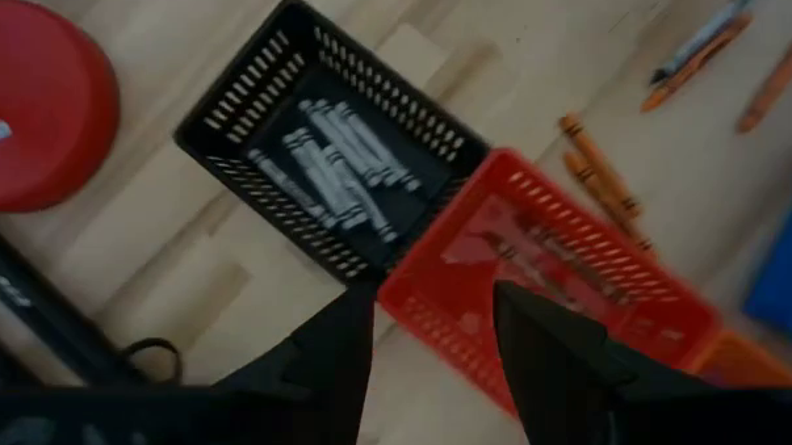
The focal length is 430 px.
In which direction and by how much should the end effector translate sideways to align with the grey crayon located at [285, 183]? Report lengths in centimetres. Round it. left: 9 cm
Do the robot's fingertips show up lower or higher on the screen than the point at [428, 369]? higher
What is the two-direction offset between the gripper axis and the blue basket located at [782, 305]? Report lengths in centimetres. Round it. right: 21 cm, down: 7 cm
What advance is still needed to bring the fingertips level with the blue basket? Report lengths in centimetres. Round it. 11 cm
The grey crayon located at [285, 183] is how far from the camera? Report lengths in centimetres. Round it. 28 cm
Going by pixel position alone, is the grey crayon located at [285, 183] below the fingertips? no
